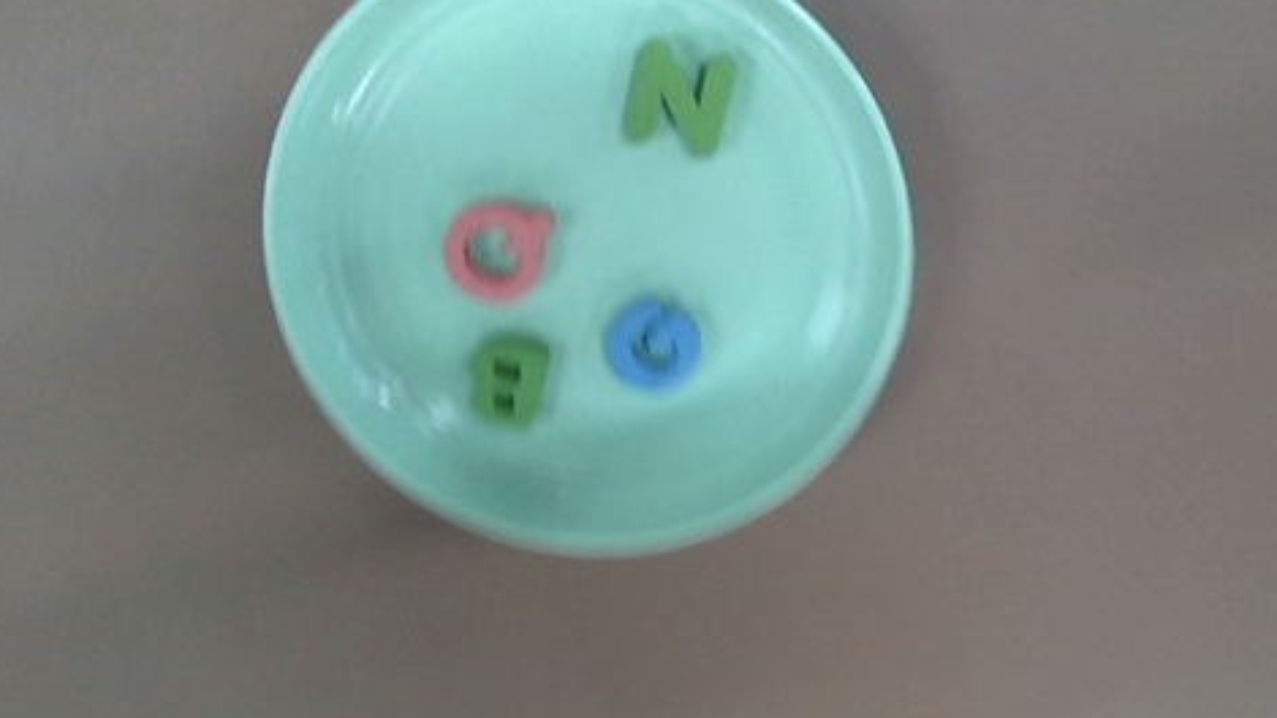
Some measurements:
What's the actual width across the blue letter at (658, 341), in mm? 31
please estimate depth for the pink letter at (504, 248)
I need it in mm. 344
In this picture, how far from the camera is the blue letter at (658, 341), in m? 0.349
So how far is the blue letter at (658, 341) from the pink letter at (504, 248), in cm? 5.9
